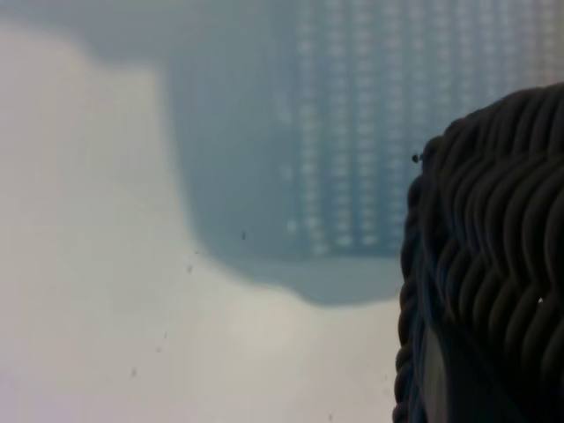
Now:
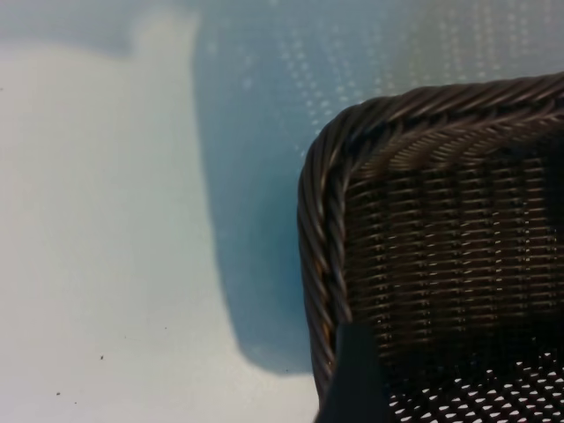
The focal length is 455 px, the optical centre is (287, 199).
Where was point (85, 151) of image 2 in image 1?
out of view
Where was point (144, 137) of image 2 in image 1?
out of view
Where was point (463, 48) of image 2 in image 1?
out of view
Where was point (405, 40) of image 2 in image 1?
out of view
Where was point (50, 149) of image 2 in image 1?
out of view
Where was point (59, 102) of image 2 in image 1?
out of view
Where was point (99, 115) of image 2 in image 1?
out of view
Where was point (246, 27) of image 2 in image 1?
out of view
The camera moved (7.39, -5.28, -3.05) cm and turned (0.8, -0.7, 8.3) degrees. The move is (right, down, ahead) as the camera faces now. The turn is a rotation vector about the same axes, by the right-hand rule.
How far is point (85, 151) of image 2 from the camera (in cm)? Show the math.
In image 1: out of view, so can't triangulate
Depth ≈ 19.4 cm
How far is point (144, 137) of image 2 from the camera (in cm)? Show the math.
In image 1: out of view, so can't triangulate
Depth ≈ 19.8 cm
